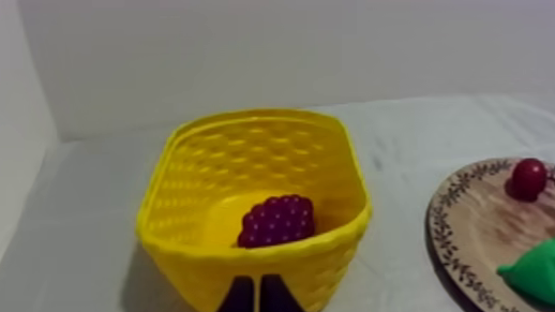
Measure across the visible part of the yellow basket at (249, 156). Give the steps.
Real size ≈ 19.0 cm
Opposite edges: (138, 215), (370, 210)
Apparent size = √((370 − 138)² + (215 − 210)²) = 232 px
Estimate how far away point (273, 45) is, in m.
0.65
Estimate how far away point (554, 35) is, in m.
0.63
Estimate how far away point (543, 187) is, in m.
0.44
